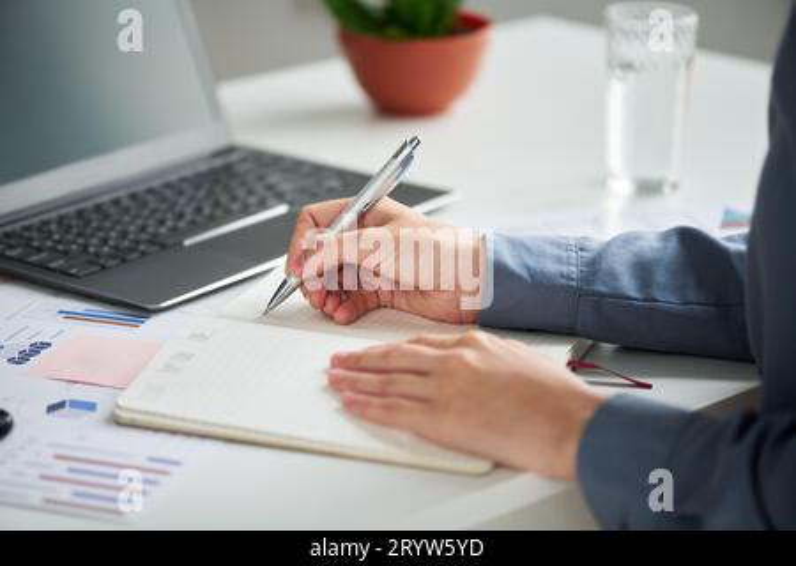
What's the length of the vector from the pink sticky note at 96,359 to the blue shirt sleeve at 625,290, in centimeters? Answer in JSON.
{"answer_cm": 31.0}
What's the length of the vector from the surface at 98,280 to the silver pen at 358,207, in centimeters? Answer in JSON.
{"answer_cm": 16.9}
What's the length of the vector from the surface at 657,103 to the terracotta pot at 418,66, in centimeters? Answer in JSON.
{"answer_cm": 22.5}
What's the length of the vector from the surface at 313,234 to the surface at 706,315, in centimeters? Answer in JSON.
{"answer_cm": 23.5}
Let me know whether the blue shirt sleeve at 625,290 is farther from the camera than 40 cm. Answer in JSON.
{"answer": true}
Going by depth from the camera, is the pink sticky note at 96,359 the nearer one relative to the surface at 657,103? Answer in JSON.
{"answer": true}
